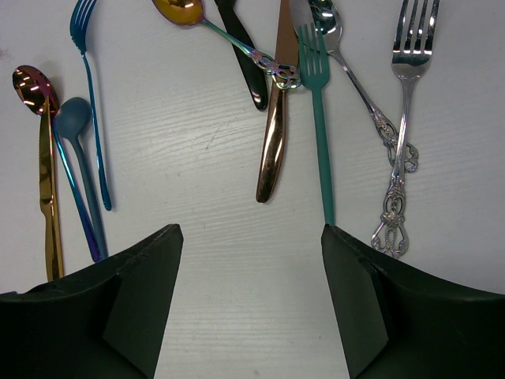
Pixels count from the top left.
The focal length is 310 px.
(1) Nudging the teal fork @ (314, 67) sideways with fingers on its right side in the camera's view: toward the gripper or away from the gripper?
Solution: toward the gripper
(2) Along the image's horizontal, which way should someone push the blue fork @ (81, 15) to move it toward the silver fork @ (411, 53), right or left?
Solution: right
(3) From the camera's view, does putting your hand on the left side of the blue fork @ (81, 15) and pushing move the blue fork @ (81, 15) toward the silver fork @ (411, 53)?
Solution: yes
